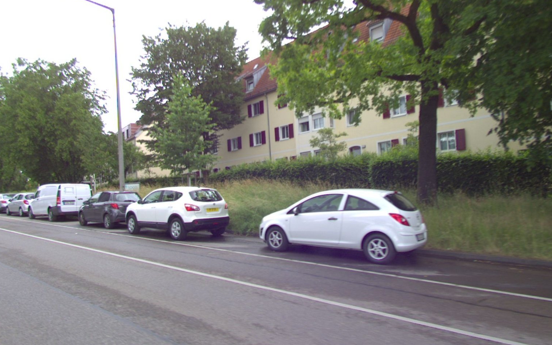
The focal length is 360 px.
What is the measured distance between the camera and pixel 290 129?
32.8m

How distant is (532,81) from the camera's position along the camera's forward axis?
814 centimetres

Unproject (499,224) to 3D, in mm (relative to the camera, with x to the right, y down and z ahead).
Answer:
(5230, 1199, 8769)

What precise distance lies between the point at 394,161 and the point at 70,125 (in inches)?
1060

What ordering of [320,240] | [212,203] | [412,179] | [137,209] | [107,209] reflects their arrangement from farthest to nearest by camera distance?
[412,179] > [107,209] > [137,209] > [212,203] > [320,240]

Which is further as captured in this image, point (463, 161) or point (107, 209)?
point (463, 161)

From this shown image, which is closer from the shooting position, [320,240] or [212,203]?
[320,240]

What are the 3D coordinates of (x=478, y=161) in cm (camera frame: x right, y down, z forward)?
(911, -47, 1684)

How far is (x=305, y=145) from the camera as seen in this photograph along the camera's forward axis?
30272 millimetres

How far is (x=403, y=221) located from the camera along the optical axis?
7.06 m

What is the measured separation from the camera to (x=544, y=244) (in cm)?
759

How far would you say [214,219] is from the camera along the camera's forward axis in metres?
10.7

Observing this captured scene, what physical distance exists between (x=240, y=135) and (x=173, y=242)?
27.8m

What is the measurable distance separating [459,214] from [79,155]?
30305 millimetres

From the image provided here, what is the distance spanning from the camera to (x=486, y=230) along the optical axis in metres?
8.61

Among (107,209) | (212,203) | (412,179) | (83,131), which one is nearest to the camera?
(212,203)

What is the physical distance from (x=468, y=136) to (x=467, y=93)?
12.7 meters

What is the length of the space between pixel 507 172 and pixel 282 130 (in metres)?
20.7

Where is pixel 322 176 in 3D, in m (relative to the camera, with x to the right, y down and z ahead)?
(2.76, 0.23, 21.99)

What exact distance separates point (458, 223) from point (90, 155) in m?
30.9

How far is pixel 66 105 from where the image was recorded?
3046 centimetres

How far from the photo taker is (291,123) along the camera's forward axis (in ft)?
108

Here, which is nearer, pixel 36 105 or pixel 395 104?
pixel 395 104
